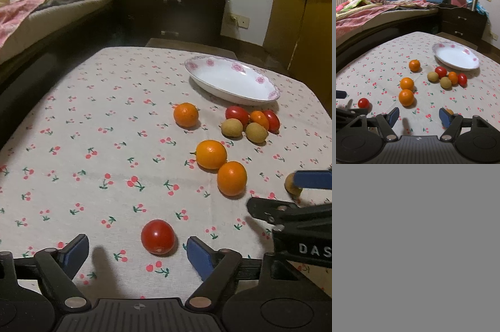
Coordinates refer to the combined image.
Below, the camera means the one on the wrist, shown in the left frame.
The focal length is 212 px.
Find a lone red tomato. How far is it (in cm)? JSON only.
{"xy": [158, 237], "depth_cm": 16.6}
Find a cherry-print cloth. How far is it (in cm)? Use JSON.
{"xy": [83, 158], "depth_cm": 23.9}
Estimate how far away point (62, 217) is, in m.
0.196
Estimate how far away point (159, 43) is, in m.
0.536
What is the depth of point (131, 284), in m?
0.165
